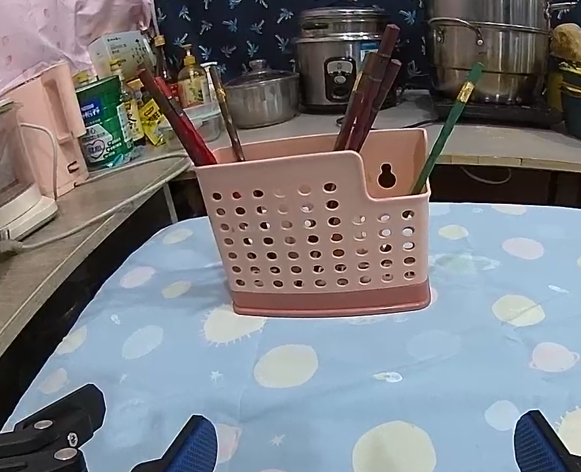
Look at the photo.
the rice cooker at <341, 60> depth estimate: 0.854 m
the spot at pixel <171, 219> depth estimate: 0.755 m
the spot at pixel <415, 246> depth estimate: 0.316 m
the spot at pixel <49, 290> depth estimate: 0.400 m
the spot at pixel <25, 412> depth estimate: 0.310 m
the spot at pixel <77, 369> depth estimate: 0.351 m
